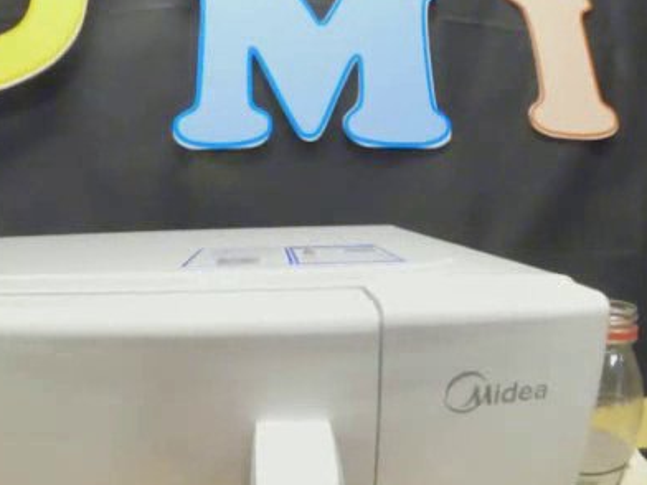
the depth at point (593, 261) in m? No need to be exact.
0.76
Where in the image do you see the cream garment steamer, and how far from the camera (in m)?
not visible
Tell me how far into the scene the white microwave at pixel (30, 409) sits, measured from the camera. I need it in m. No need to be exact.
0.13
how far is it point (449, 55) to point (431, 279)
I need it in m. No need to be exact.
0.65
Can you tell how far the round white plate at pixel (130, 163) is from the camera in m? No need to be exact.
not in view
